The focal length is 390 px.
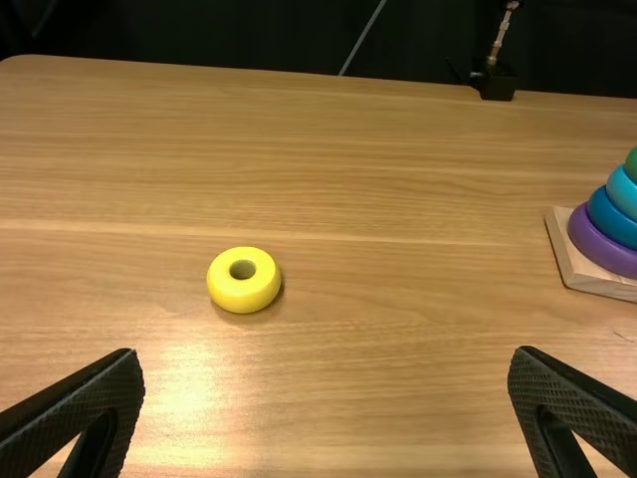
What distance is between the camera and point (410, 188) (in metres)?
0.375

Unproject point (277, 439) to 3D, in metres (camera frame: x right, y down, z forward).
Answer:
(-0.023, 0.104, 0.198)

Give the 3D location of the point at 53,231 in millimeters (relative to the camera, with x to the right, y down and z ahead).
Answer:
(-205, -4, 294)

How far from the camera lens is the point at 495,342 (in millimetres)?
253

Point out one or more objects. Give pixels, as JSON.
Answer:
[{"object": "yellow ring", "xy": [245, 279]}]

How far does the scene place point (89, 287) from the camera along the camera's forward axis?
0.851 feet

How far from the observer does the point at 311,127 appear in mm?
448

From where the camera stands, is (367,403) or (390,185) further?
(390,185)

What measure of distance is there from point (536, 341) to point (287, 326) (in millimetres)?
166

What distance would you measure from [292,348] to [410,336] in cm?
7.7

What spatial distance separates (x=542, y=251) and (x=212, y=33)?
0.550 m

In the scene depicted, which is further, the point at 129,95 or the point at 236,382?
the point at 129,95

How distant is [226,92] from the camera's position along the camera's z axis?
0.502m

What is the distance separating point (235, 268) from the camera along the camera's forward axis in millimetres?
261

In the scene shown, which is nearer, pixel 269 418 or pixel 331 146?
pixel 269 418

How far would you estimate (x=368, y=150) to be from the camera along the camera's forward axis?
0.422 metres

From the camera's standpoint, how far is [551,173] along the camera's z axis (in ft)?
1.369

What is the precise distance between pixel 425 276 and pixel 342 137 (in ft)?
0.688
